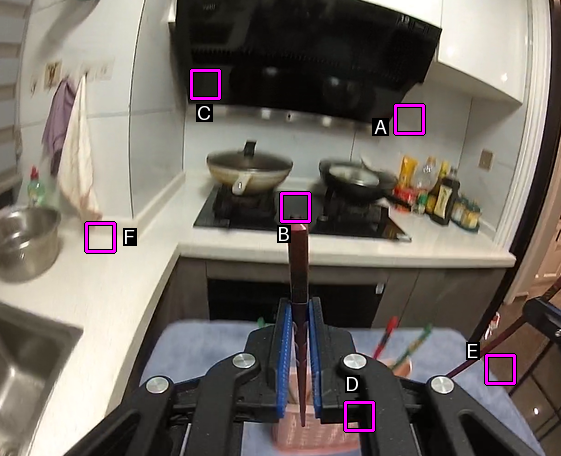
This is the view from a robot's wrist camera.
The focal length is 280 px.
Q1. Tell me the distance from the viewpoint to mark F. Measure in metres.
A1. approximately 0.735 m

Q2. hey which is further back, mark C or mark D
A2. mark C

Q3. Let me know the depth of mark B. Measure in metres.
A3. approximately 1.115 m

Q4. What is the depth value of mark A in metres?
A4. approximately 1.235 m

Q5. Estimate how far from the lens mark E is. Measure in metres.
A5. approximately 1.245 m

